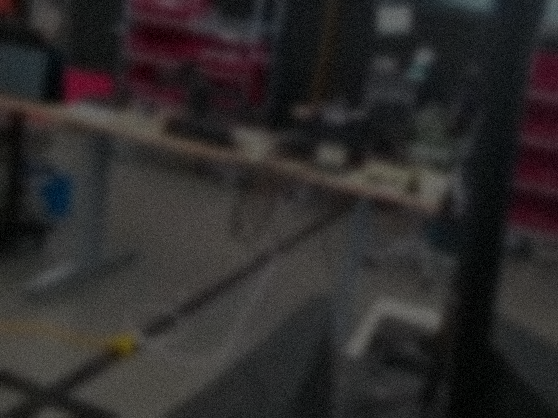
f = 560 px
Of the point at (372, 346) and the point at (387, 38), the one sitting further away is the point at (387, 38).
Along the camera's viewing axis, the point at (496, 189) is 0.07 meters out.
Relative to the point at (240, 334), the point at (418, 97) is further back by 1.99 meters.
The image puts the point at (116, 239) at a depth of 3.22 meters.
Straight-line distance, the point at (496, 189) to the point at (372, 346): 0.49 meters.
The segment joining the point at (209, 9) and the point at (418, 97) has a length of 1.91 meters.
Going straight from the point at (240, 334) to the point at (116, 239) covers 1.17 meters.
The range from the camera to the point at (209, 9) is 4.84 meters.
